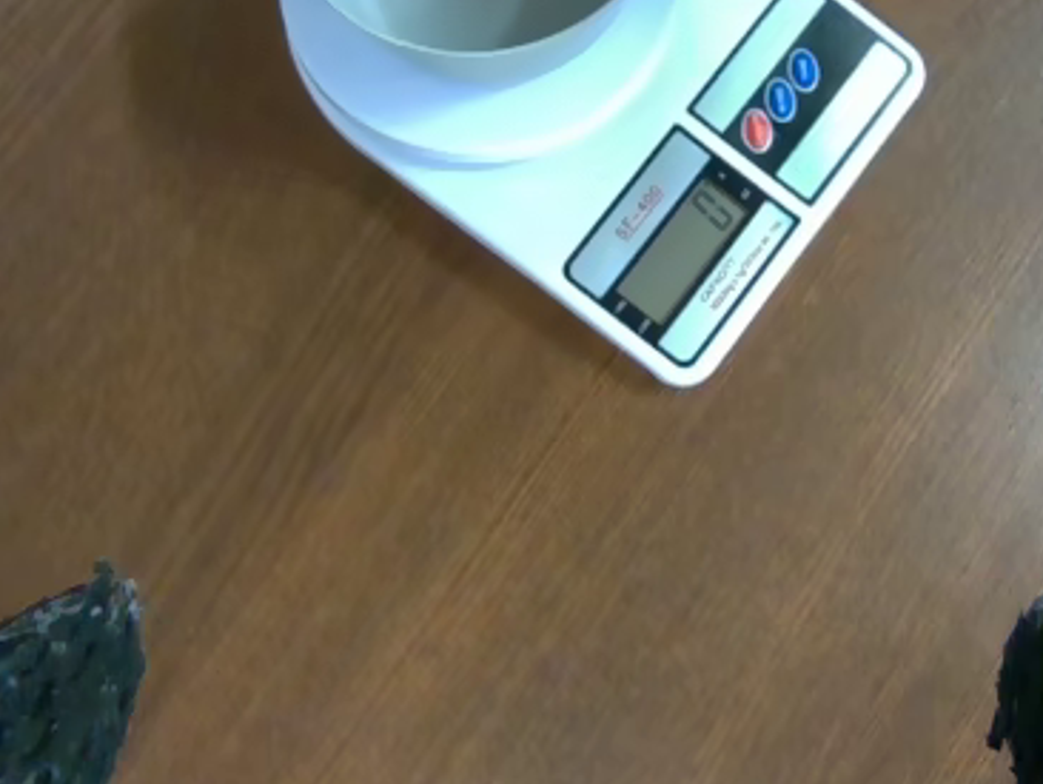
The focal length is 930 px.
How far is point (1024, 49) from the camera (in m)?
0.35
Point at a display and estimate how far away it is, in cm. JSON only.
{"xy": [693, 235], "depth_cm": 32.2}
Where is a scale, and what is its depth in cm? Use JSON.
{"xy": [645, 172], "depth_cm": 32.4}
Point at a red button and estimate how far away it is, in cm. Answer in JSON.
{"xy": [759, 129], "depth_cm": 32.9}
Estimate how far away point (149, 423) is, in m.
0.33
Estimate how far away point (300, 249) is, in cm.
34.5
